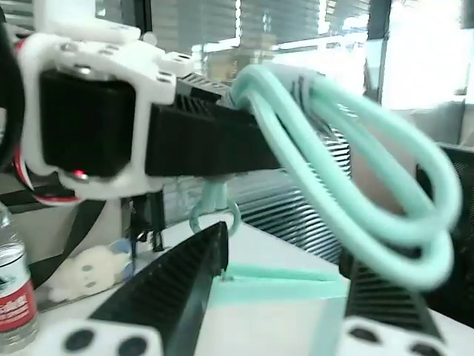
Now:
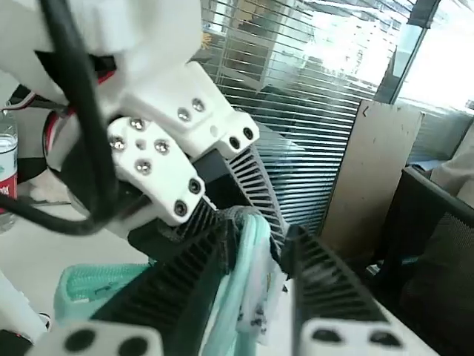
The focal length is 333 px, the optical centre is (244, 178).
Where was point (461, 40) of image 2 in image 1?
[423, 39]
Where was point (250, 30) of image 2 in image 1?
hidden
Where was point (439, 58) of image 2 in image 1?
[408, 61]
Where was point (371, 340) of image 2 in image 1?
on the gripper
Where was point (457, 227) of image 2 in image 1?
out of view
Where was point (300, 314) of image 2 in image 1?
on the gripper
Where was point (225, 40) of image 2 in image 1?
hidden
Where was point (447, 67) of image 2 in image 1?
[419, 66]
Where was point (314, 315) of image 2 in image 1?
on the gripper
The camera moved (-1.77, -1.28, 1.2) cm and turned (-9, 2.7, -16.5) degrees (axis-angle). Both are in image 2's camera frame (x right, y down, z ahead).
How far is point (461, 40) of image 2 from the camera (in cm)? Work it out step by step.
In image 1: (423, 39)
Lens distortion: small
Without the rotation = (423, 39) rotated by (9, -2.7, 16.5) degrees = (455, 37)
Parallax in x = 455 − 461 = -6 px, too small to triangulate
Estimated depth ≈ 130.5 cm
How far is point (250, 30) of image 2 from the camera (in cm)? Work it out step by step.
In image 1: hidden, so can't triangulate
Estimated depth ≈ 81.7 cm
